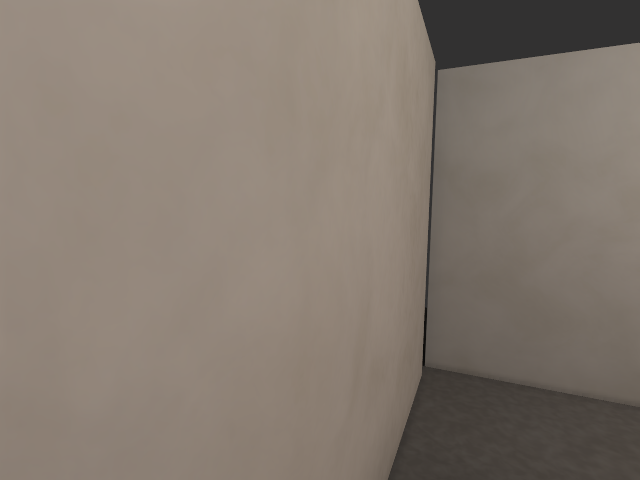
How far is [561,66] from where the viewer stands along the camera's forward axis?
170.3 centimetres

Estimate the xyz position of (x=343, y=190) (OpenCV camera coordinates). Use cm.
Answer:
(4.5, -9.5, 67.0)

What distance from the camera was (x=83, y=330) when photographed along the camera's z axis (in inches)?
9.15

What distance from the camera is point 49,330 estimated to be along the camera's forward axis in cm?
21.4

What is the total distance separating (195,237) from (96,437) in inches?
6.50

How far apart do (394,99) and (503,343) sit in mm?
1536

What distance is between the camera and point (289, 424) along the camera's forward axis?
514 mm

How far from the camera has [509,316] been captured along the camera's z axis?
188.9 centimetres

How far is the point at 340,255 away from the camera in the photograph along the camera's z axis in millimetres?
673

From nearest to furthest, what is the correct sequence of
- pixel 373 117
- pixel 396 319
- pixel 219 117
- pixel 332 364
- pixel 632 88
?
pixel 219 117 → pixel 332 364 → pixel 373 117 → pixel 396 319 → pixel 632 88

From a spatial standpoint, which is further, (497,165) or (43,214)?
(497,165)

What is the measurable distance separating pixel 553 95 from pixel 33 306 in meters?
2.15

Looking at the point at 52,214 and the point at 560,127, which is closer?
the point at 52,214

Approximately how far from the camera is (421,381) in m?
1.92

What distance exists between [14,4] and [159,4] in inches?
4.27

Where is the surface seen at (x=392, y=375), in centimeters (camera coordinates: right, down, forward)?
(24.9, 46.6, 120.6)

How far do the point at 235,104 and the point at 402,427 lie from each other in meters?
1.50

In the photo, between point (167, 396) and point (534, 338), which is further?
point (534, 338)

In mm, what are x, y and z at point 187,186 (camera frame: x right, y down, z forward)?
(-117, -47, 309)

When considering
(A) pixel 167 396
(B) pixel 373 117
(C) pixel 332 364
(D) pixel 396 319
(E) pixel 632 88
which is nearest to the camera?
(A) pixel 167 396

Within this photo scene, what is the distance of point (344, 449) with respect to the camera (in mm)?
759

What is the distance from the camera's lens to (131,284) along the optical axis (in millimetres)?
263

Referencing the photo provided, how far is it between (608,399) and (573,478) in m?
0.73
